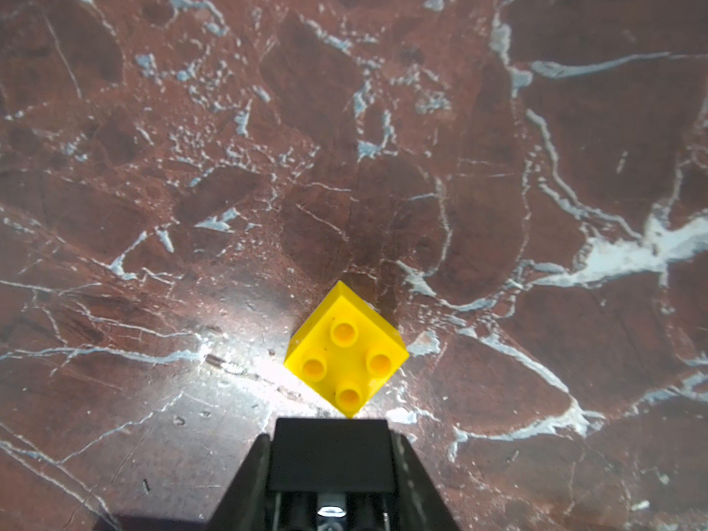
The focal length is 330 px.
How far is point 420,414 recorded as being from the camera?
0.145 metres

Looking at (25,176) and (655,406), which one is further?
(655,406)

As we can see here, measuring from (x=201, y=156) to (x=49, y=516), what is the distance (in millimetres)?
173

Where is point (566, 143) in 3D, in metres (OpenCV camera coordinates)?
(0.076, -0.041, 0.125)

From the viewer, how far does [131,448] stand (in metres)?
0.140

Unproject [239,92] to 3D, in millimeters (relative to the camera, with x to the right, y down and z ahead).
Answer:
(-41, -57, 113)

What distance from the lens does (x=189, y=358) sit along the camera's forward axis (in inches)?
5.24

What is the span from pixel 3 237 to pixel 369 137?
0.476ft

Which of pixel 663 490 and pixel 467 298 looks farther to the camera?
pixel 663 490

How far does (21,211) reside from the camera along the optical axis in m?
0.116

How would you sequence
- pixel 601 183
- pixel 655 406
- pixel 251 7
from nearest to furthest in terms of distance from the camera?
pixel 251 7
pixel 601 183
pixel 655 406

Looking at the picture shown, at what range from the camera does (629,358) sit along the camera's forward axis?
145 millimetres

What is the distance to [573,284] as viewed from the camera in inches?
5.39

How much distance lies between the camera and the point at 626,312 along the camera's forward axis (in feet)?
0.462

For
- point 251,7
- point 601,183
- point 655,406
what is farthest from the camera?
point 655,406

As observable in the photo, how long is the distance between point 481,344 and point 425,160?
72 mm

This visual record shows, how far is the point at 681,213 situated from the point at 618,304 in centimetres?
3.8

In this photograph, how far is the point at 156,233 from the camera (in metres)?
0.122

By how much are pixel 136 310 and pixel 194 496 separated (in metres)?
0.085

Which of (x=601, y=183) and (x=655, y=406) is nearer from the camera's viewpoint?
(x=601, y=183)

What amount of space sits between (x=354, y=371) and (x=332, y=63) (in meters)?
0.100

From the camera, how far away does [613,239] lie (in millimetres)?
134

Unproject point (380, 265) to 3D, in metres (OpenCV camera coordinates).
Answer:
(0.010, 0.000, 0.130)
